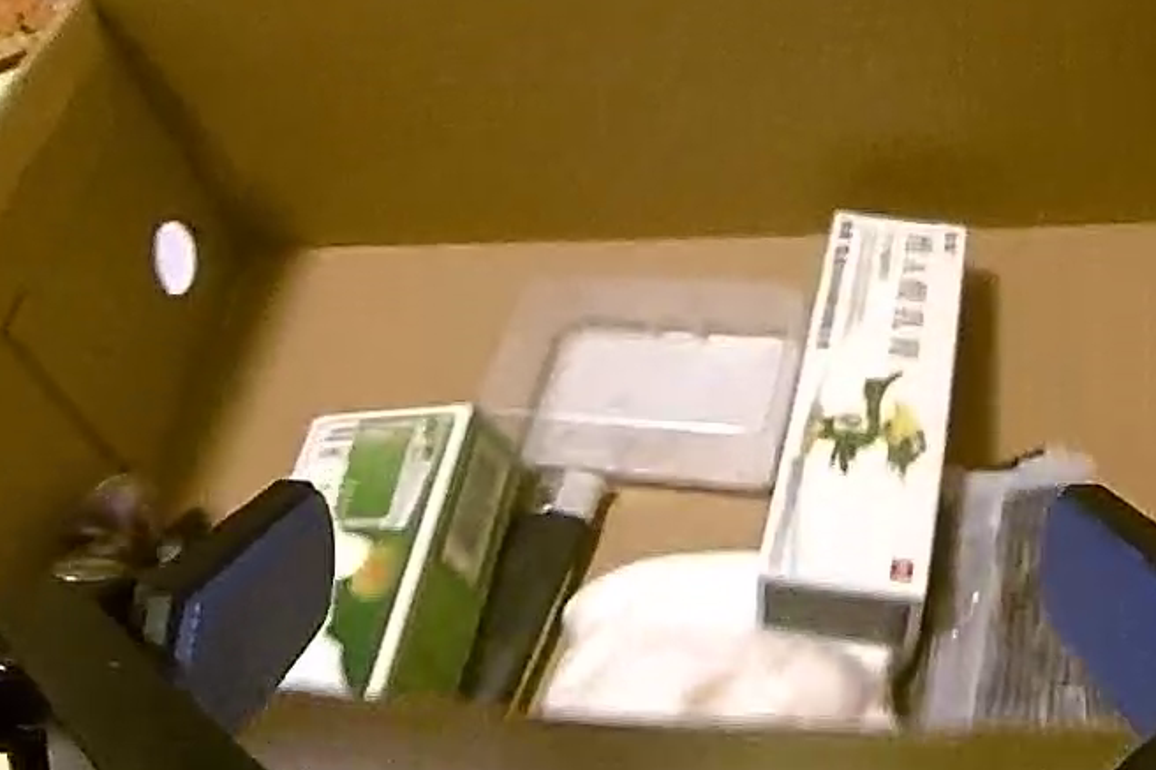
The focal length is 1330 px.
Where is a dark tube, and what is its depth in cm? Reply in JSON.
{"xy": [533, 596], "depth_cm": 33.6}
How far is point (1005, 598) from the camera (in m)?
0.288
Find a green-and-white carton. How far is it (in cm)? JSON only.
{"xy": [418, 525], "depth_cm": 32.3}
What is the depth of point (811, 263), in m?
0.401
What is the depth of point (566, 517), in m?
0.354
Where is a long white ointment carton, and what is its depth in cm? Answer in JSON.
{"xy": [867, 430], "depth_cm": 31.3}
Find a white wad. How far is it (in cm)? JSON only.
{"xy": [728, 640], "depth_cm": 29.9}
